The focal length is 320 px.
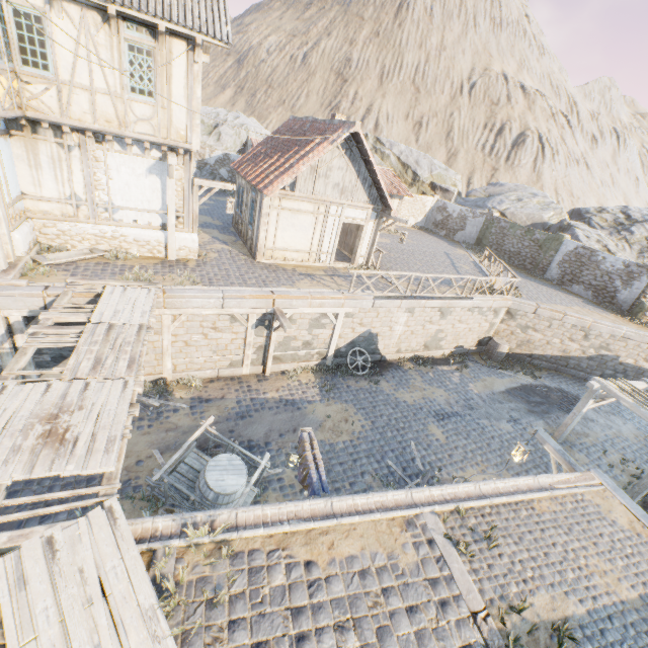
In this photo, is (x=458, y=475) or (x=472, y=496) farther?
(x=458, y=475)

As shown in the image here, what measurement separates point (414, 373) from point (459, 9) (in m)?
83.6

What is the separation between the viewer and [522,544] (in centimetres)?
546

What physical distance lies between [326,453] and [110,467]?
6.62 meters

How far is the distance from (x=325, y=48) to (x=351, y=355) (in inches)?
2716

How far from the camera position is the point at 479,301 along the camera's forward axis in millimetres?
16250

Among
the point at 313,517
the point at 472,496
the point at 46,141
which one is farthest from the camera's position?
the point at 46,141

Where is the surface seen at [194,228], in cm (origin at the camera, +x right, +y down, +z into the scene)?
(-508, -377, 1276)

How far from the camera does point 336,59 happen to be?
58.8 m

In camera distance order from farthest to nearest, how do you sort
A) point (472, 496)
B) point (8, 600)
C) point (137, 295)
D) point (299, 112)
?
point (299, 112)
point (137, 295)
point (472, 496)
point (8, 600)

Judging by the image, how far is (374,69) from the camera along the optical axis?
187ft

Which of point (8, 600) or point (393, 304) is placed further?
point (393, 304)

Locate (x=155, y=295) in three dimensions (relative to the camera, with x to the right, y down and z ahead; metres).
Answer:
(-5.04, -0.86, 9.69)

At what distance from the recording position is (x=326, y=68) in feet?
191

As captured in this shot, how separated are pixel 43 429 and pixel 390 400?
10.9 m

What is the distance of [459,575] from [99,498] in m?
5.26

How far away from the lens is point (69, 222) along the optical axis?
1099 centimetres

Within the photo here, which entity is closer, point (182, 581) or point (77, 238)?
point (182, 581)

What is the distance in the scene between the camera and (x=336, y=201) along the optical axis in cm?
1427

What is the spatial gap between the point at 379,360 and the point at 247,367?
6355 millimetres

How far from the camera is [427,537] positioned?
5188 mm

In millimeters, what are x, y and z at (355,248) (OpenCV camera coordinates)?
(1600, -3783, 16250)

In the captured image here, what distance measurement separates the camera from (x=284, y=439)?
10.3 metres
